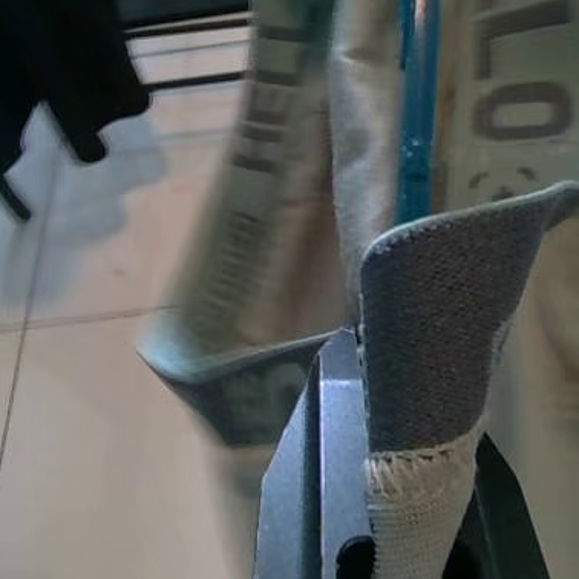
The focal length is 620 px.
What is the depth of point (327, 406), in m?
0.078
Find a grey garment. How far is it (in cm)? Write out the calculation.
Pixel: (444, 279)
Endpoints: (369, 442), (487, 205)
Span in pixels = sqrt((487 - 369)**2 + (442 - 205)**2) = 265 px
True span ~ 2.7 cm
Distance from the camera = focal length * true span / span in pixels = 620 * 2.7 / 265 = 6.3 cm
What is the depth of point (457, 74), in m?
0.111
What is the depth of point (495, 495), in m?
0.069
